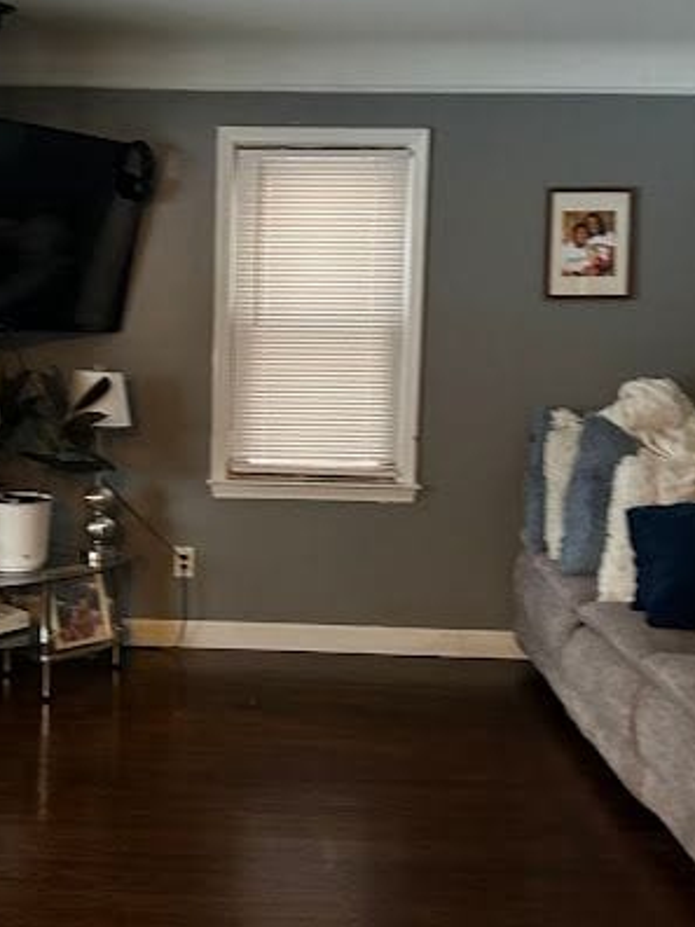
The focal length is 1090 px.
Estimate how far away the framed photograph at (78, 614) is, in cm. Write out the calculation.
Endpoints: (82, 576), (82, 649)
Real size ≈ 26.0 cm
Size in pixels = 649 - 576 = 73 px
Depth = focal length × real size / size in pixels = 1090 × 26.0 / 73 = 388.2 cm
